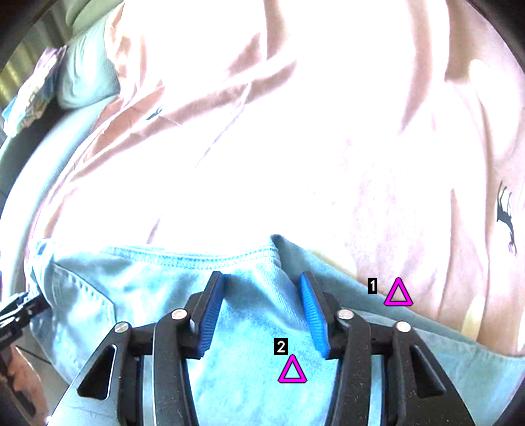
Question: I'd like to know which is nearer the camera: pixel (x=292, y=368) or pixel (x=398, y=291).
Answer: pixel (x=292, y=368)

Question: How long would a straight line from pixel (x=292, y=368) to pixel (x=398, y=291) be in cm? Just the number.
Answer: 10.4

